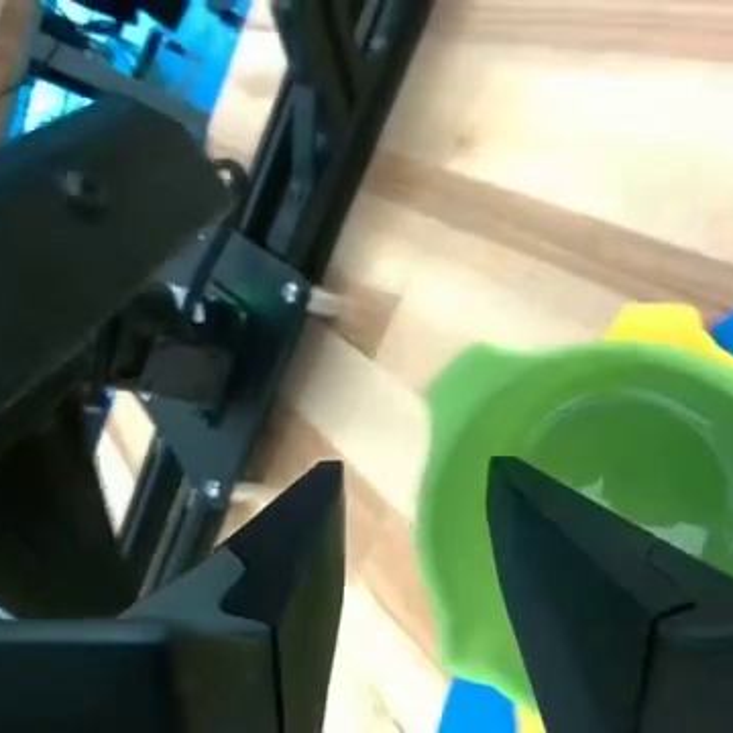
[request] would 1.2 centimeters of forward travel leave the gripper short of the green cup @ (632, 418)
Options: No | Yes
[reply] Yes
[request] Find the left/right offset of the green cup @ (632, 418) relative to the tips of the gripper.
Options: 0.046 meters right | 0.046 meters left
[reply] 0.046 meters right
